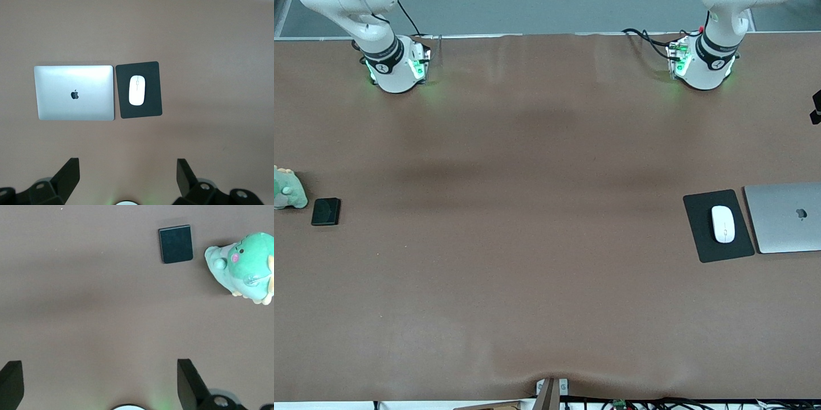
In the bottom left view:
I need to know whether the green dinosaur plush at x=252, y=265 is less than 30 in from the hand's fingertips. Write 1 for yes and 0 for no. 1
